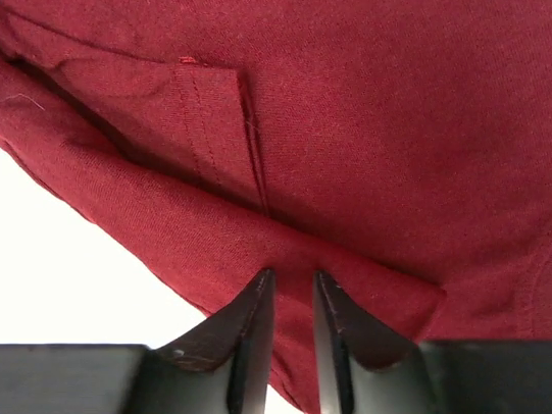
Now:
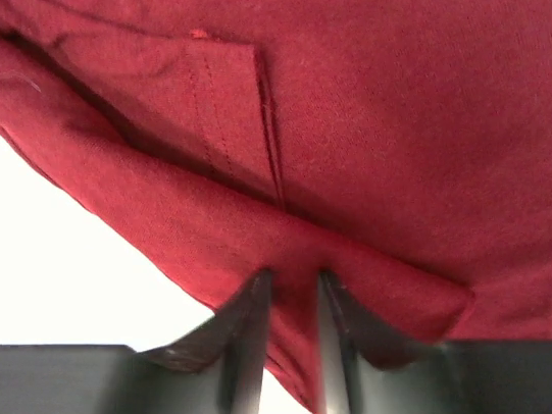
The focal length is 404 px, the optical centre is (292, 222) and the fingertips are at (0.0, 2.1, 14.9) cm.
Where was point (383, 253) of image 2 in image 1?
[360, 255]
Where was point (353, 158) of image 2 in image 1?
[330, 168]
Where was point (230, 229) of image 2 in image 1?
[219, 235]
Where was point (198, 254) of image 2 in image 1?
[190, 258]
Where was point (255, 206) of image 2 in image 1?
[241, 212]
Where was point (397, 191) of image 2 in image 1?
[371, 197]
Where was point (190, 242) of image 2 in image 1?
[182, 246]
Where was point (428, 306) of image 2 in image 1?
[403, 305]
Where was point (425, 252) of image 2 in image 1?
[397, 253]
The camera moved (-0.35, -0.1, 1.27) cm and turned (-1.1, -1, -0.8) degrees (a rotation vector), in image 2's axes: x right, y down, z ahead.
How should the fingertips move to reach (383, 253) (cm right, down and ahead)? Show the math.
In image 1: (360, 255)
Lens distortion: small
Without the rotation = (360, 255) rotated by (1.1, 1, 0.8) degrees = (367, 248)
Parallax in x = 367 - 383 = -16 px
Pixels from centre = 367 - 292 = 75 px
Depth = (focal length · move right - pixels from centre · move ahead) / parallax = (404 · (-0.35) - 75 · 1.27) / (-16) = (-141.4 - 95.25) / (-16) = -236.65 / (-16) = 14.8 cm
Right of the camera = (x - centre x) · depth / focal length = (383 - 292) · 14.8 / 404 = 3.3 cm
Down from the camera = (y - centre y) · depth / focal length = (253 - 222) · 14.8 / 404 = 1.1 cm
Offset = (right, down, depth) - fingertips = (3.3, 1.1, 14.8) - (0.0, 2.1, 14.9) = (3.3, -1.0, -0.1) cm
Is that point where the fingertips would close? maybe
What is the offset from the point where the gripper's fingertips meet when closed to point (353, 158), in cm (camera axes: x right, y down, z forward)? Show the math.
In image 1: (330, 168)
Lens distortion: small
Without the rotation = (330, 168) rotated by (1.1, 1, 0.8) degrees = (338, 161)
Parallax in x = 338 - 353 = -15 px
Pixels from centre = 338 - 292 = 46 px
Depth = (focal length · move right - pixels from centre · move ahead) / parallax = (404 · (-0.35) - 46 · 1.27) / (-15) = (-141.4 - 58.42) / (-15) = -199.82 / (-15) = 13.3 cm
Right of the camera = (x - centre x) · depth / focal length = (353 - 292) · 13.3 / 404 = 2.0 cm
Down from the camera = (y - centre y) · depth / focal length = (158 - 222) · 13.3 / 404 = -2.1 cm
Offset = (right, down, depth) - fingertips = (2.0, -2.1, 13.3) - (0.0, 2.1, 14.9) = (2.0, -4.2, -1.6) cm
Is that point where the fingertips would close? no
